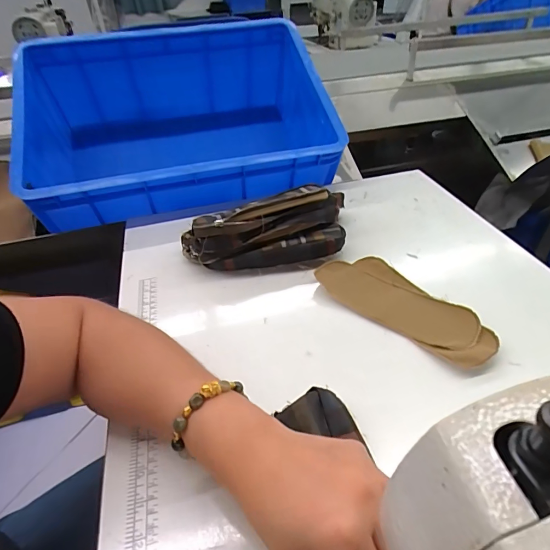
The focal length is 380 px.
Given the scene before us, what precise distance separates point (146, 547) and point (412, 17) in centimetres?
201.8

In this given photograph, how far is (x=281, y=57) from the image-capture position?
0.804m

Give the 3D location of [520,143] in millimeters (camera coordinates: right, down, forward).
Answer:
(594, -317, 912)

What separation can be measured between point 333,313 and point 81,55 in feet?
2.239

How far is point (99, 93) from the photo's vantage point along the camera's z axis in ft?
2.595

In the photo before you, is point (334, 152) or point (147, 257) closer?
point (147, 257)

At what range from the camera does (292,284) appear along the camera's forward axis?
18.91 inches

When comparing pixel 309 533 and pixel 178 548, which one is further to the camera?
pixel 178 548

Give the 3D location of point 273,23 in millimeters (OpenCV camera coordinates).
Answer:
(-4, -507, 759)

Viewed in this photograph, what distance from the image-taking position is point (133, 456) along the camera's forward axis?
1.059 ft

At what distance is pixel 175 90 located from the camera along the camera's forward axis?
81.6cm

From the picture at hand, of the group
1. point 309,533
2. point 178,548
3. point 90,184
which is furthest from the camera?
point 90,184

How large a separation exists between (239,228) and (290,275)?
90mm

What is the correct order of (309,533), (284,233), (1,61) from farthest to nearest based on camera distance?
(1,61), (284,233), (309,533)

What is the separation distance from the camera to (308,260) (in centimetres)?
49.2

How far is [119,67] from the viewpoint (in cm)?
71.9

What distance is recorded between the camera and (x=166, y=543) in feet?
0.894

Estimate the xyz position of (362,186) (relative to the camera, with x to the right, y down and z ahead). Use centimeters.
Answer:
(15.3, -15.5, 65.9)

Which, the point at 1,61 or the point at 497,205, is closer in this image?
the point at 497,205

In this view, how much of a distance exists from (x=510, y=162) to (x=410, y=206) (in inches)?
20.05

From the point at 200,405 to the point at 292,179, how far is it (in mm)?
471

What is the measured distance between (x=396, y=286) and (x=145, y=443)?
12.70 inches

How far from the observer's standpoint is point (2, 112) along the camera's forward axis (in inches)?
30.46
